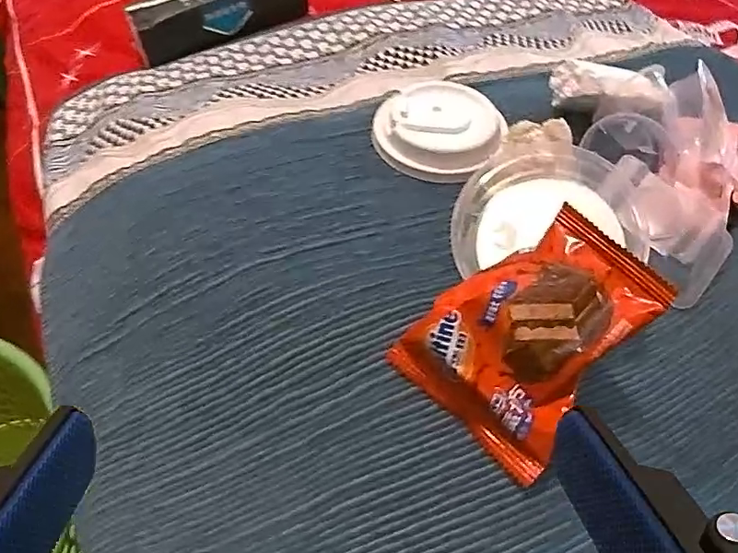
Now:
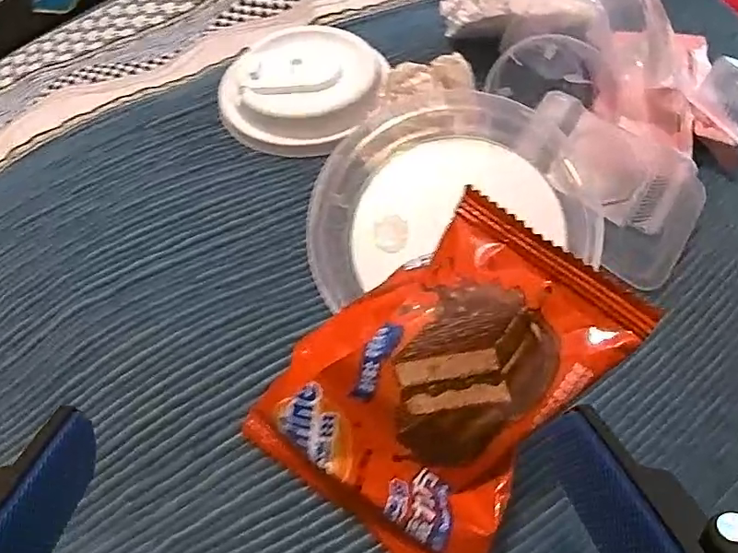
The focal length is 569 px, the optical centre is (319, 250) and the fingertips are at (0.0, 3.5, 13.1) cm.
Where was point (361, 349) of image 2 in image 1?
[489, 293]
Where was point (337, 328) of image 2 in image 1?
[468, 286]
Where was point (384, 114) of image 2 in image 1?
[504, 156]
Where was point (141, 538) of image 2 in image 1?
[287, 434]
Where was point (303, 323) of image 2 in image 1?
[437, 290]
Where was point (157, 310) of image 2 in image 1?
[320, 272]
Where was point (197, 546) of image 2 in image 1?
[337, 438]
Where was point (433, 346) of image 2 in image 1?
[534, 296]
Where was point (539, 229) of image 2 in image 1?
[608, 234]
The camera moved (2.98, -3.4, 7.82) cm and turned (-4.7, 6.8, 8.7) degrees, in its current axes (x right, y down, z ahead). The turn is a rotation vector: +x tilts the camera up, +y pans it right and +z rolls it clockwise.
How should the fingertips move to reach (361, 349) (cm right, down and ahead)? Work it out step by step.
Match in image 1: (489, 293)
Lens distortion: small
With the camera's turn undone = (489, 293) rotated by (4.7, -6.8, -8.7) degrees = (419, 225)
Disparity in y = 225 - 349 = -124 px
Pixels from centre = 225 - 250 = -25 px
Depth = (focal length * move down - pixels from centre * move ahead) / disparity = (569 * (-3.4) - (-25) * 7.82) / (-124) = (-1934.6 - (-195.5)) / (-124) = -1739.1 / (-124) = 14.0 cm
Right of the camera = (x - centre x) * depth / focal length = (361 - 319) * 14.0 / 569 = 1.0 cm
Down from the camera = (y - centre y) * depth / focal length = (349 - 250) * 14.0 / 569 = 2.4 cm
From the fingertips = (right, down, depth) - fingertips = (1.0, 2.4, 14.0) - (0.0, 3.5, 13.1) = (1.0, -1.1, 0.9) cm
Would closing now pinch that exact spot? maybe
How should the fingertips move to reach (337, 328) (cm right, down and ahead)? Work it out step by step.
Match in image 1: (468, 286)
Lens distortion: small
With the camera's turn undone = (468, 286) rotated by (4.7, -6.8, -8.7) degrees = (398, 222)
Disparity in y = 222 - 328 = -106 px
Pixels from centre = 222 - 250 = -28 px
Depth = (focal length * move down - pixels from centre * move ahead) / disparity = (569 * (-3.4) - (-28) * 7.82) / (-106) = (-1934.6 - (-218.96)) / (-106) = -1715.64 / (-106) = 16.2 cm
Right of the camera = (x - centre x) * depth / focal length = (337 - 319) * 16.2 / 569 = 0.5 cm
Down from the camera = (y - centre y) * depth / focal length = (328 - 250) * 16.2 / 569 = 2.2 cm
From the fingertips = (right, down, depth) - fingertips = (0.5, 2.2, 16.2) - (0.0, 3.5, 13.1) = (0.5, -1.3, 3.1) cm
Would closing now pinch that exact spot? no
